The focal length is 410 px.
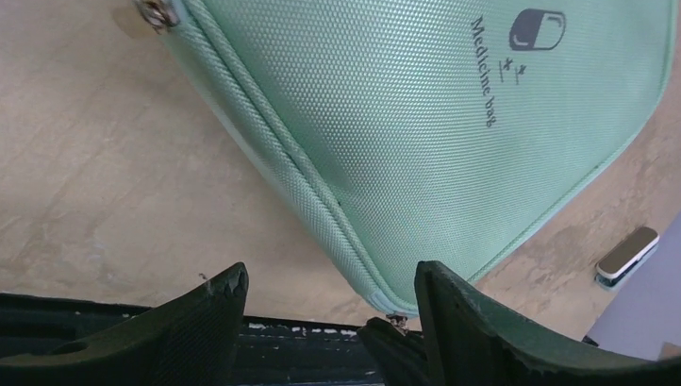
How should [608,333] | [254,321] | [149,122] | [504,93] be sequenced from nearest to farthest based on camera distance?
[504,93], [149,122], [254,321], [608,333]

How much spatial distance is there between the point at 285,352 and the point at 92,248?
17.1 cm

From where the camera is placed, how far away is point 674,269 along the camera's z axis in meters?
0.65

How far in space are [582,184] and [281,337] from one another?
0.25 metres

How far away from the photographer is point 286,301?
31.2 cm

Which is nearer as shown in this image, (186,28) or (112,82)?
(186,28)

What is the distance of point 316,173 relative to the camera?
0.531 ft

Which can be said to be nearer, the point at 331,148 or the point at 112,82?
the point at 331,148

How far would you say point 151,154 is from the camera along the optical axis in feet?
0.72

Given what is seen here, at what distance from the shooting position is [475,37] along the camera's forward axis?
0.16 m

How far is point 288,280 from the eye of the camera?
0.30m

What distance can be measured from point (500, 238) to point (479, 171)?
0.06 meters

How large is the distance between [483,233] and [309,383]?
0.23 metres

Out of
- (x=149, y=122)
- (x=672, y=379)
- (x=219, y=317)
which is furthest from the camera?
(x=149, y=122)

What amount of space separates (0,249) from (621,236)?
67.1 cm

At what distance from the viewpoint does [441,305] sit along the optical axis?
0.419ft

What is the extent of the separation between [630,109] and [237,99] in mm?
238

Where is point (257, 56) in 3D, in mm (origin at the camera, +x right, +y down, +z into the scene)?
(-26, -43, 131)

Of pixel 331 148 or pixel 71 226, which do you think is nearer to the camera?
pixel 331 148

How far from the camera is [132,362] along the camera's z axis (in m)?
0.07

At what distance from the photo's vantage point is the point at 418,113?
0.17 m

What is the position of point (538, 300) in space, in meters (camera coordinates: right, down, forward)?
(0.263, 0.143, 0.522)

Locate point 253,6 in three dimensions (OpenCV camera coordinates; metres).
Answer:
(-0.026, -0.056, 0.124)
